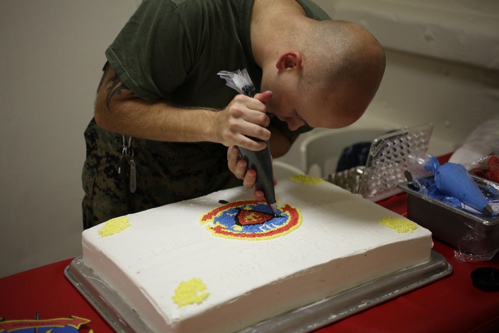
<question>What's the overall length of the black piping bag @ (249, 155)?
(1) 2.4 feet (2) 0.5 feet (3) 5.3 feet (4) 1.1 feet</question>
<answer>4</answer>
<question>What's the depth of the camouflage trousers in this frame?
(1) 21.7 feet (2) 11.6 feet (3) 6.1 feet (4) 3.3 feet</question>
<answer>3</answer>
<question>How far would I have to move to get from the camouflage trousers @ (150, 173) to the black piping bag @ (249, 155) in a straight line?
(1) 0.1 feet (2) 1.1 feet (3) 0.5 feet (4) 0.3 feet</question>
<answer>2</answer>
<question>What depth does the camera see the black piping bag @ (249, 155) at?
(1) 5.4 feet (2) 9.2 feet</question>
<answer>1</answer>
<question>Tell me if the black piping bag @ (249, 155) would slide into a 0.31 feet opening without touching the sides.
(1) Yes (2) No</question>
<answer>1</answer>
